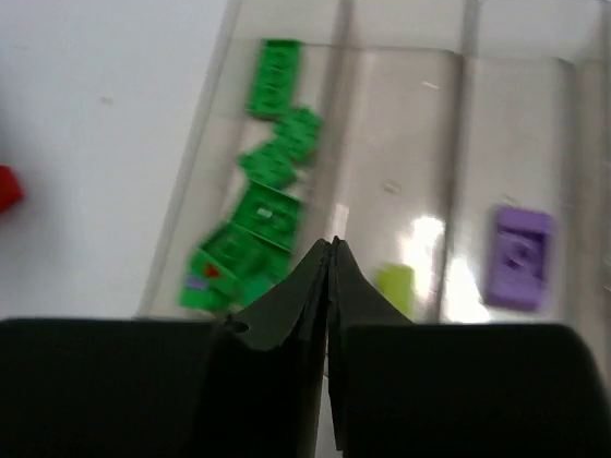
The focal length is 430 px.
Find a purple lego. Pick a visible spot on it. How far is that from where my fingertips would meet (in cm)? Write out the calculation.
Where the fingertips would meet: pixel (331, 250), depth ≈ 14.9 cm
Purple lego: pixel (519, 266), depth ≈ 24.5 cm
Forward = object depth - fingertip depth = 24.5 - 14.9 = 9.6 cm
Right of the fingertips ≈ 10.4 cm
Down from the fingertips ≈ 2.0 cm
Distance = √(forward² + right² + down²) = √(9.6² + 10.4² + 2.0²) = 14.3 cm
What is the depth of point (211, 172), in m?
0.320
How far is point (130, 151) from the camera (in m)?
0.336
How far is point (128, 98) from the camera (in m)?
0.352
